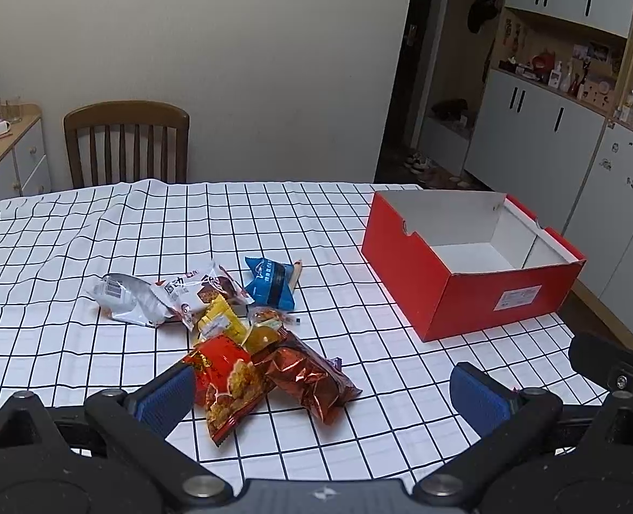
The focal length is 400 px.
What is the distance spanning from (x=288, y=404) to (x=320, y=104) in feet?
3.932

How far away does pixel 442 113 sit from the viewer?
2933 millimetres

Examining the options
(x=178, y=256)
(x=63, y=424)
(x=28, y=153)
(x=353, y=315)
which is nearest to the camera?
(x=63, y=424)

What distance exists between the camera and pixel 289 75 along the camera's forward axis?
49.75 inches

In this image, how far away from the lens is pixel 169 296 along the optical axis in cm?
42.2

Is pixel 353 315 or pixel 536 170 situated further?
pixel 536 170

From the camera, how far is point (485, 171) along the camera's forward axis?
2.495 metres

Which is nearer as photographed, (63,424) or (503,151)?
(63,424)

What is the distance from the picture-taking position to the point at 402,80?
9.781 feet

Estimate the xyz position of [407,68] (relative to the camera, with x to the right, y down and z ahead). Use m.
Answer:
(0.720, -1.506, 2.935)

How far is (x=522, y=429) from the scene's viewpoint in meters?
0.074

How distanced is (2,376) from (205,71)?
1104 millimetres

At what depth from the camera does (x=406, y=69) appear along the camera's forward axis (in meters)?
2.931

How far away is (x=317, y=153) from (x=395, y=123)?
1971 mm

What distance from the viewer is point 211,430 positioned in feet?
0.990

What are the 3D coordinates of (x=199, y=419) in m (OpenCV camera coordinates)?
(-0.110, 0.150, 0.344)

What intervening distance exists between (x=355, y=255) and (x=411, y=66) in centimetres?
286.1

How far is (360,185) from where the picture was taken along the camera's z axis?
32.28 inches

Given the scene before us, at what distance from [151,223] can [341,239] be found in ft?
0.995

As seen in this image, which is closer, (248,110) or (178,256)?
(178,256)

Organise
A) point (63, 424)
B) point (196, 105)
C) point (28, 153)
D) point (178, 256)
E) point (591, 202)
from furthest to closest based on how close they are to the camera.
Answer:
1. point (591, 202)
2. point (196, 105)
3. point (28, 153)
4. point (178, 256)
5. point (63, 424)

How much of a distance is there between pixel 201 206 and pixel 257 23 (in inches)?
31.53

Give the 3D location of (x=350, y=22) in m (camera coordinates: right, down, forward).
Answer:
(0.113, -0.796, 1.209)
